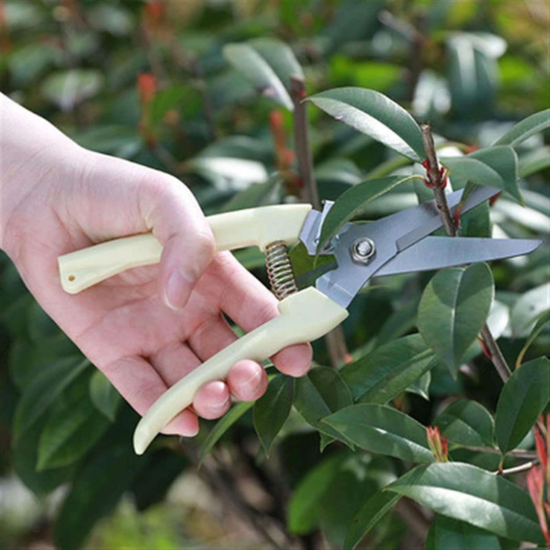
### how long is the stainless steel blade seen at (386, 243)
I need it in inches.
3.2 in

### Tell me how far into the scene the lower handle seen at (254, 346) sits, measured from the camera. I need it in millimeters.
537 mm

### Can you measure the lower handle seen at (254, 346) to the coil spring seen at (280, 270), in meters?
0.036 m

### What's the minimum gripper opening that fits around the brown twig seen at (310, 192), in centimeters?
0.7 cm

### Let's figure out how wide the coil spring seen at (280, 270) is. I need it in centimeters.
1.0 cm

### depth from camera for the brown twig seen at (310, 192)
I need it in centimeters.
67.1 cm

